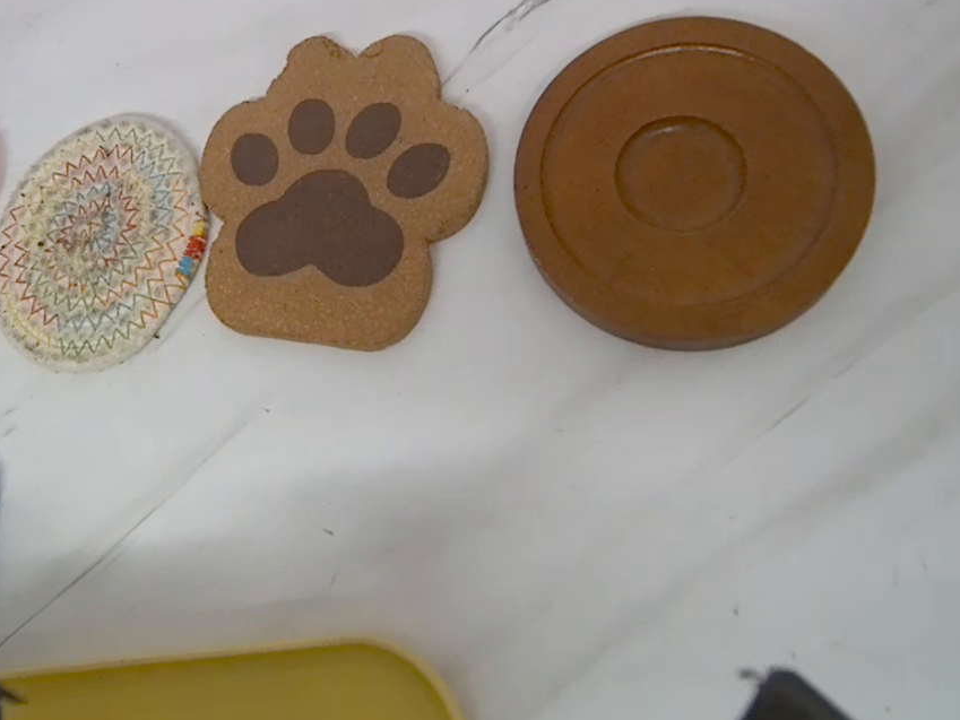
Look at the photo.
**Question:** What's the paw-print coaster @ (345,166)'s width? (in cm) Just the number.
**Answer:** 11

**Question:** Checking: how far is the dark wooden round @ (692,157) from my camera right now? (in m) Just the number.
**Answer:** 0.25

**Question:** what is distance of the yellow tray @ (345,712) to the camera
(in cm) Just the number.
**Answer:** 23

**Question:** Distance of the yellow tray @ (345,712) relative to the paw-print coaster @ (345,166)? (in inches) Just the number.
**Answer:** 7

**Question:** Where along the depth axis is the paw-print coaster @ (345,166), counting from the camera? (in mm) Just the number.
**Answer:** 293

